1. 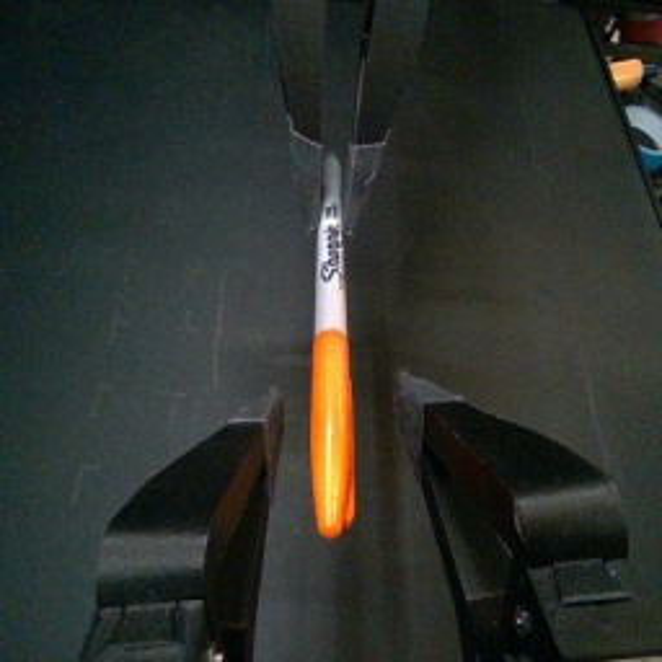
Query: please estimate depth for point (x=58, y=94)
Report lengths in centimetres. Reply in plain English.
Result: The depth is 36.7 cm.
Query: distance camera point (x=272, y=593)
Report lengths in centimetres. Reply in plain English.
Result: Its depth is about 23.9 cm.
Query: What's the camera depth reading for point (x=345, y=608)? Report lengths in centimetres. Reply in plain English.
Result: It's roughly 23.9 cm from the lens.
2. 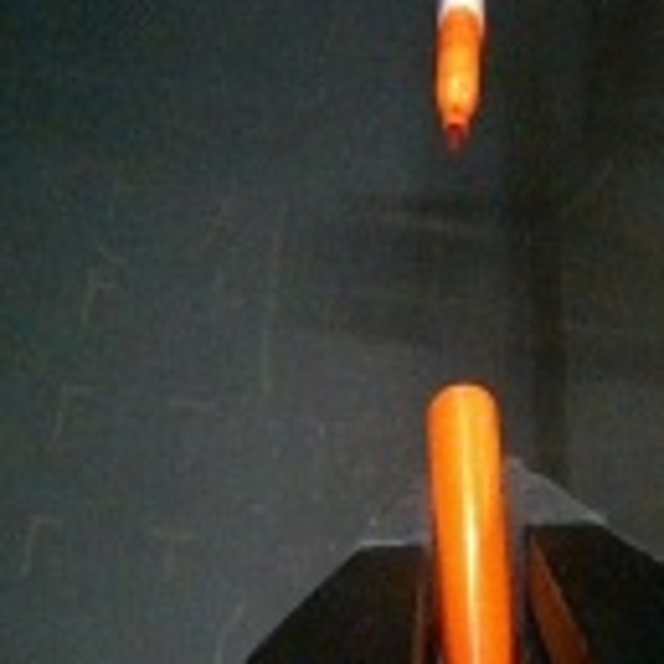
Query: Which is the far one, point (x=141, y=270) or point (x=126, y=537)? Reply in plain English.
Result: Point (x=141, y=270) sits farther back.
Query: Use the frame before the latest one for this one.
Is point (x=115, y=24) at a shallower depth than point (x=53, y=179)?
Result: No
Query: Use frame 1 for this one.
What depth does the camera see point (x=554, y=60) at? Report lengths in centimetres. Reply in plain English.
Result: About 44.3 cm.
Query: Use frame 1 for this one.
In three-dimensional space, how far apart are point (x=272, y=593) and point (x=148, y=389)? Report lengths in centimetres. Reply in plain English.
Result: Roughly 13.1 cm.
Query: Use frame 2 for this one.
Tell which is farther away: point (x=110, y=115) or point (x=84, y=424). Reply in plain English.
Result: I'd go with point (x=110, y=115).
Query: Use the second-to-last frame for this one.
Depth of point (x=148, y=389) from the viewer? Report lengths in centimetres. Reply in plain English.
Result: I'd say 27.6 cm.
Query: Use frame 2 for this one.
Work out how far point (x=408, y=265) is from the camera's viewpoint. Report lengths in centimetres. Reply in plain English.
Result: Around 35.0 cm.
